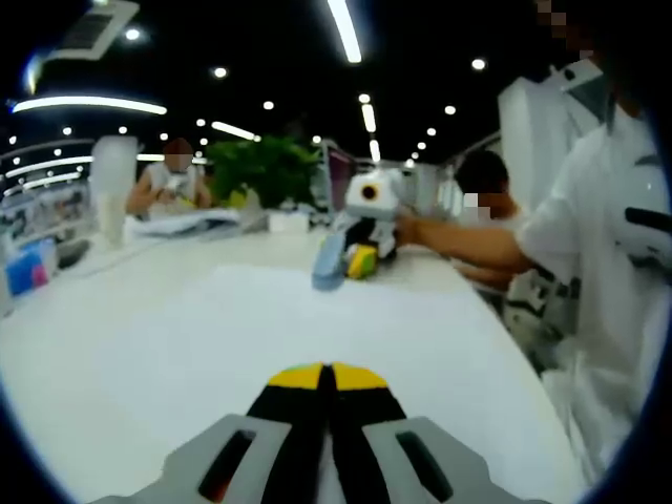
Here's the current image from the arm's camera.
### Give me the depth of the surface at (358, 112).
1) 1.795 m 2) 3.850 m
2)

### Can you measure the green plant at (263, 168) to the surface at (377, 102)?
1) 11.911 m 2) 4.100 m 3) 2.405 m 4) 6.988 m
2)

### Give me the depth of the green plant at (263, 168).
1) 0.970 m 2) 0.243 m 3) 0.486 m 4) 0.122 m
3)

### Estimate depth: the surface at (250, 207).
1) 0.134 m 2) 0.270 m 3) 0.542 m
3)

### The surface at (223, 139) from the surface at (308, 260), distance?
1) 8.671 m 2) 3.469 m 3) 13.708 m 4) 5.485 m
4)

